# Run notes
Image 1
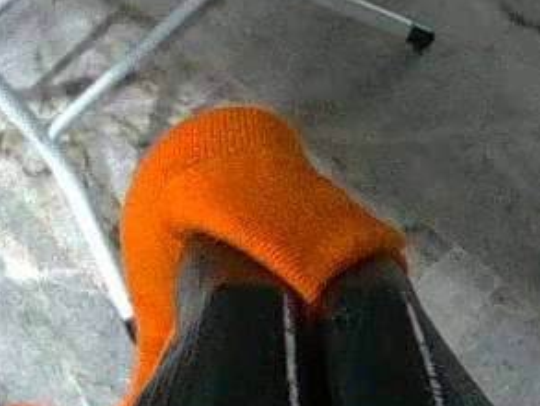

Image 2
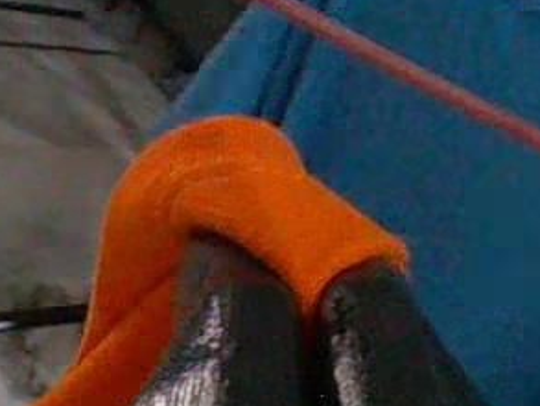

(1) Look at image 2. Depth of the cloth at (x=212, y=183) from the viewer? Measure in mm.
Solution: approximately 93 mm
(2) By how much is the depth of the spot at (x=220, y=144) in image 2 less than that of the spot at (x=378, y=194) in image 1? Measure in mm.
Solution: 800 mm
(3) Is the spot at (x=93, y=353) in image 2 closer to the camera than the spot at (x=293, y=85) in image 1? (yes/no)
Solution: yes
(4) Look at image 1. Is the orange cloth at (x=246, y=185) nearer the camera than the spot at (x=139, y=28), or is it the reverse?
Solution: the orange cloth at (x=246, y=185)
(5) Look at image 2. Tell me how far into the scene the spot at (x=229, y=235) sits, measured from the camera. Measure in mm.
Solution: approximately 86 mm
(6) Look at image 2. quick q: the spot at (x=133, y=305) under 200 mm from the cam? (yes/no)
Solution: yes
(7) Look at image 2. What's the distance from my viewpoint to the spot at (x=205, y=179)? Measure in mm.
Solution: approximately 95 mm
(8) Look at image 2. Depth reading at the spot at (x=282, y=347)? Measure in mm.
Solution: approximately 68 mm
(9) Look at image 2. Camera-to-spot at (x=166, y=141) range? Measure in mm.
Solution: approximately 115 mm
